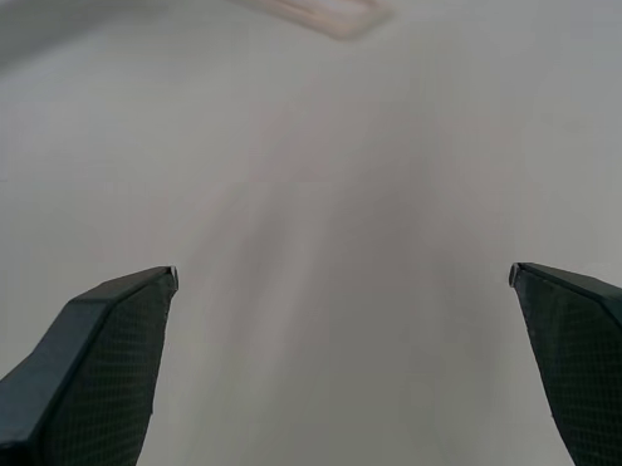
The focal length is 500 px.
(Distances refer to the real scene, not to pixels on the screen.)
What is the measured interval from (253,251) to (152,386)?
12.6 centimetres

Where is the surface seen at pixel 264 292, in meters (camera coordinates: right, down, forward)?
(-0.019, 0.023, 0.198)

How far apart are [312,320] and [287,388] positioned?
0.03 meters

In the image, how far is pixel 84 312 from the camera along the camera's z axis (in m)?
0.07

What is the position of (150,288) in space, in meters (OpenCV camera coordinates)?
(-0.029, 0.010, 0.089)

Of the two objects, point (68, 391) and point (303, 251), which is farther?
point (303, 251)

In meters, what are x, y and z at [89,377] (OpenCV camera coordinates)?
(-0.029, 0.019, 0.064)

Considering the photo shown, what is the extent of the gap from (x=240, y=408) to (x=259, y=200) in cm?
10.3

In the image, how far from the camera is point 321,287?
0.650ft

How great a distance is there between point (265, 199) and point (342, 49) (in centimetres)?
15.6

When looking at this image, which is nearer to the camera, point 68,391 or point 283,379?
point 68,391

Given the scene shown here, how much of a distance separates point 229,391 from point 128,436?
3.75 inches

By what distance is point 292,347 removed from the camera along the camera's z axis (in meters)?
0.18

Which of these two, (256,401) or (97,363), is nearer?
(97,363)

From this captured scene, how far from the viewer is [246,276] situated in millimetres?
204

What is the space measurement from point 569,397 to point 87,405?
73mm

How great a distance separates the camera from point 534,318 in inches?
3.70

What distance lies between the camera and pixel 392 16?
0.37 m

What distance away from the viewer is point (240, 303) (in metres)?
0.20

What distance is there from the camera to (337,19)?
1.216ft

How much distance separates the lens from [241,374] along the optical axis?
0.568 feet
